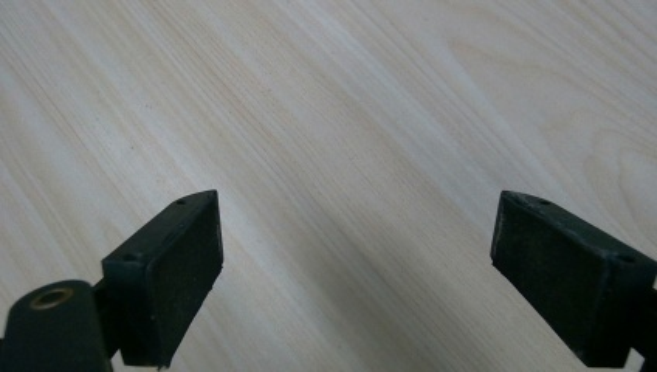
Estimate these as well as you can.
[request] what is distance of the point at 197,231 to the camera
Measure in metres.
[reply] Depth: 0.081 metres.
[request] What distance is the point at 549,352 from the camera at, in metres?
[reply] 0.132 metres.
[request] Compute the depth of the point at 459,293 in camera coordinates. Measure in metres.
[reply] It's 0.138 metres away.
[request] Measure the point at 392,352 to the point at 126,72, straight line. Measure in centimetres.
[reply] My estimate is 17.7 centimetres.
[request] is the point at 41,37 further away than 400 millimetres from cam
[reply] Nope
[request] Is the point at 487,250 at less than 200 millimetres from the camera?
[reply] Yep
